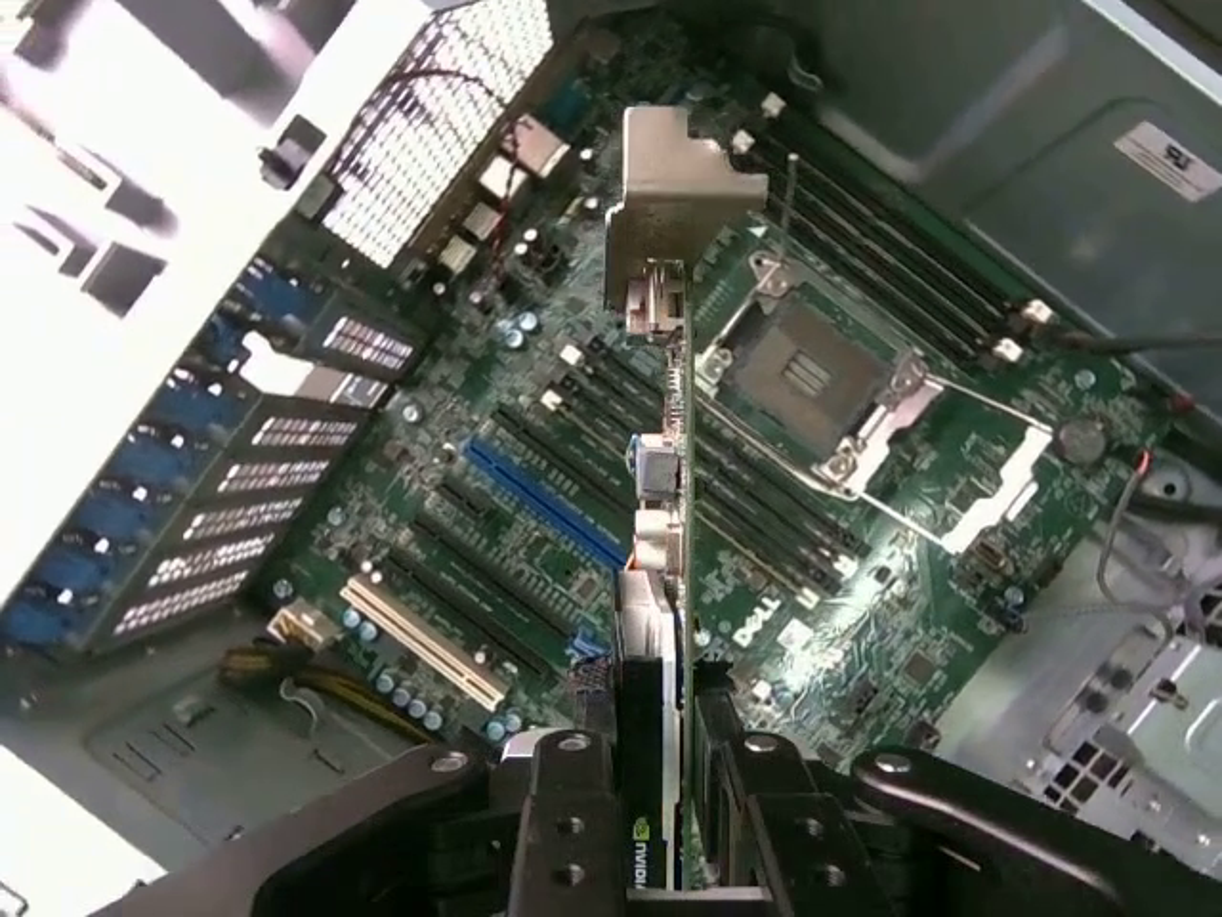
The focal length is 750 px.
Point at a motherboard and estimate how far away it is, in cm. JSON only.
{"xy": [867, 354], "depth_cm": 33.2}
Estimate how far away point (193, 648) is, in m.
0.293
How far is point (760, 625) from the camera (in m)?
0.338
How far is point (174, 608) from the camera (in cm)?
28.4
